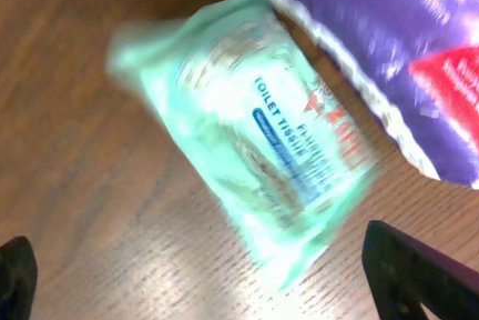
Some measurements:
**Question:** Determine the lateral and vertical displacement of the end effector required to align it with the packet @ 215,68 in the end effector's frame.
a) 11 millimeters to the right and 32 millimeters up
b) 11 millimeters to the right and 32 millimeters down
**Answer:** a)

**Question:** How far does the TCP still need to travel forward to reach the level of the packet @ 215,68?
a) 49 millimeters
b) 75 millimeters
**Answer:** b)

